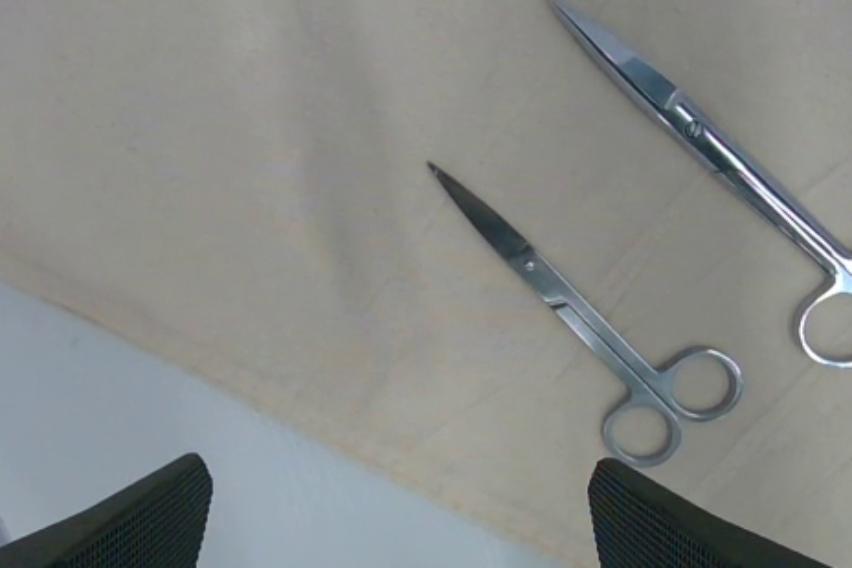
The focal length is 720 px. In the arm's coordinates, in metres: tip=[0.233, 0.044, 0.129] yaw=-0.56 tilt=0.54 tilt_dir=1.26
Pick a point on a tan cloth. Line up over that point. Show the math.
Tan cloth: pixel (173, 129)
Going straight down, the gripper lands at: (448, 323)
Gap right in the image ≈ -0.096 m
Gap up in the image ≈ 0.065 m
Image right, in the arm's axes = (cos(yaw), sin(yaw)) = (cos(-0.56), sin(-0.56)) = (0.847, -0.531)
Image up, in the arm's axes = (-sin(yaw), cos(yaw)) = (0.531, 0.847)
Move = gap right × image right + gap up × image up = -0.096 × (0.847, -0.531) + 0.065 × (0.531, 0.847) = (-0.047, 0.106) m
Goal = tip + move = (0.233, 0.044) + (-0.047, 0.106) = (0.186, 0.150) m
Distance to move = √((-0.047)² + 0.106²) = 0.116 m
Already lined up (within 0.02 m)? 0.116 ≥ 0.02, so no
